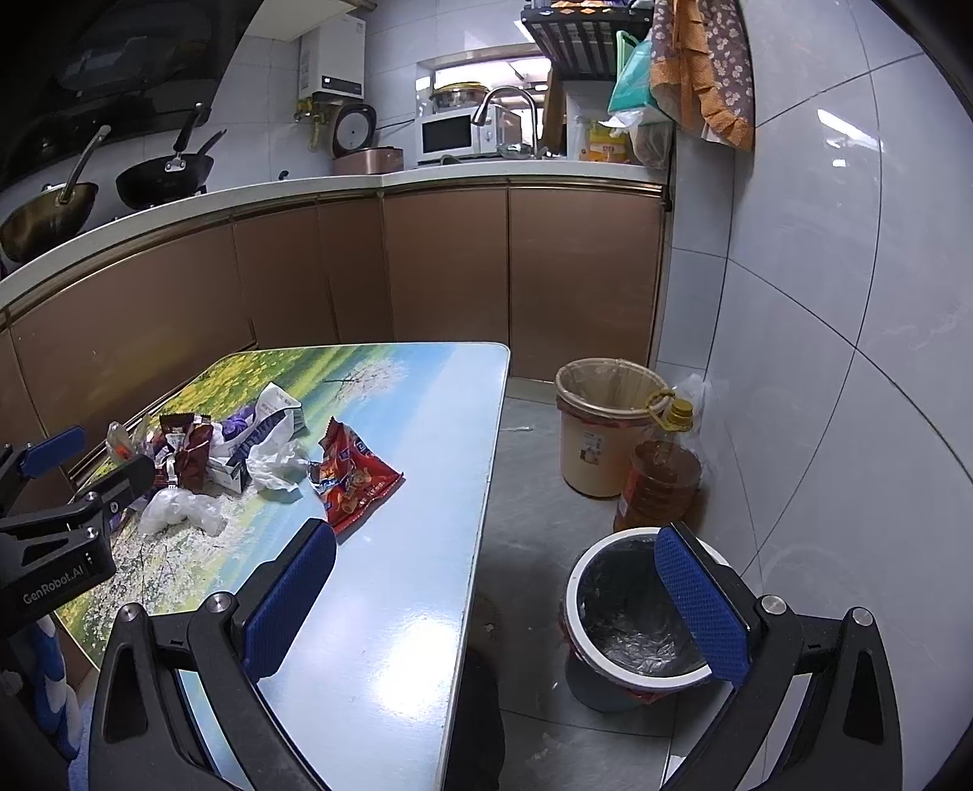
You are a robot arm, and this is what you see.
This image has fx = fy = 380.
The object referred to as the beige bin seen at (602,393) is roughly 35.0 cm long.
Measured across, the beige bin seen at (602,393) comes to 19.5 cm.
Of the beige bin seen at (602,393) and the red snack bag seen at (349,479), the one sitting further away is the beige bin.
